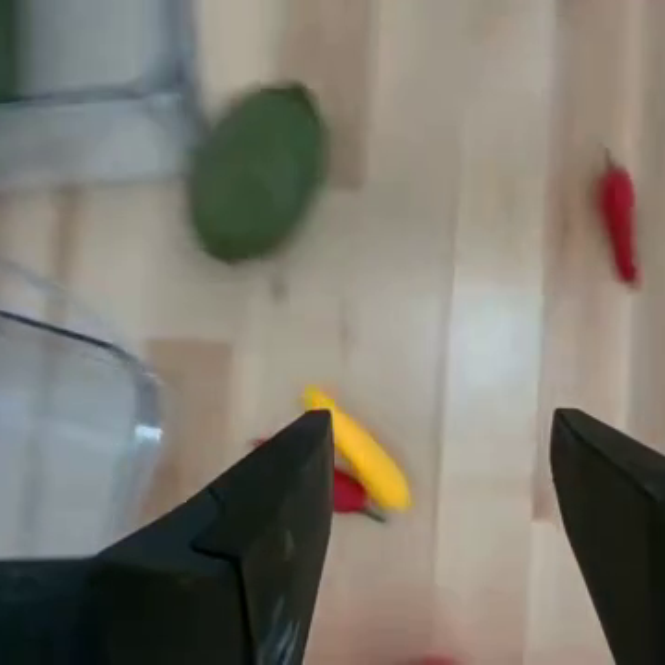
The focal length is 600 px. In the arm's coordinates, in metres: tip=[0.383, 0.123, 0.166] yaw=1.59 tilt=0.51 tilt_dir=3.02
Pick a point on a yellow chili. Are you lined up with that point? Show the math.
Yellow chili: at (355, 453)
Going straight down, the gripper lands at: (383, 431)
Offset right in the image ≈ -0.012 m
Offset up in the image ≈ -0.010 m
Image right, in the arm's axes = (cos(yaw), sin(yaw)) = (cos(1.59), sin(1.59)) = (-0.019, 1.000)
Image up, in the arm's axes = (-sin(yaw), cos(yaw)) = (-1.000, -0.019)
Move = offset right × image right + offset up × image up = -0.012 × (-0.019, 1.000) + (-0.010) × (-1.000, -0.019) = (0.010, -0.012) m
Target = tip + move = (0.383, 0.123) + (0.010, -0.012) = (0.393, 0.111) m
Distance to move = √(0.010² + (-0.012)²) = 0.016 m
Lined up (within 0.02 m)? 0.016 < 0.02, so yes
